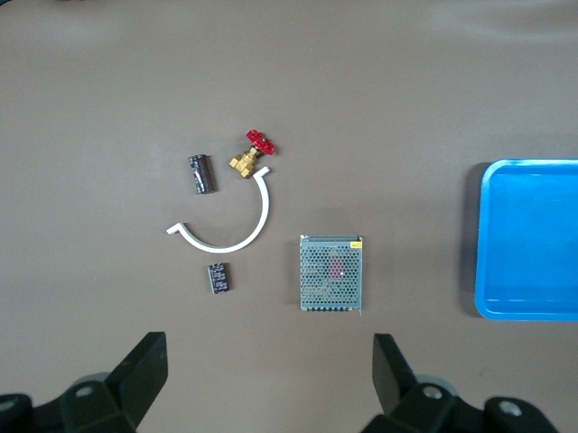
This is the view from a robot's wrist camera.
(1) how should u move the fingers to reach the valve at 244,162 (side, height, depth)
Answer in a sentence.
Solution: The TCP reaches the valve at 244,162 after a tool-frame translation of 67 mm to the left, 119 mm up and 413 mm forward.
